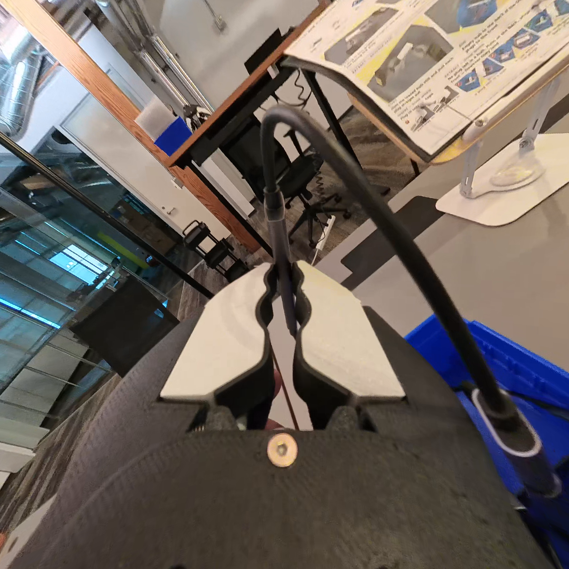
[request] How far is pixel x=529, y=185 to pixel x=369, y=177 (m)?
[reply] 2.14 meters
[request] Between pixel x=262, y=307 and pixel x=178, y=124, how far is it (m)?
[reply] 1.64 meters
[request] Along the viewing direction, how far away is pixel x=160, y=95 (m)?
[reply] 3.44 meters
[request] What is the depth value of pixel x=369, y=177 (m)?
[reply] 2.34 meters
[request] What depth would a depth sensor at the camera report for pixel x=529, y=185 (m)?
[reply] 0.43 meters
[request] Distance of pixel x=253, y=205 relative to pixel x=160, y=95 (m)?
[reply] 2.00 meters
[request] Is pixel x=108, y=352 in excess of 2 meters from the lens? Reply YES or NO.
[reply] NO
[request] What's the depth of pixel x=262, y=307 in this frame (m)?
[reply] 0.10 meters
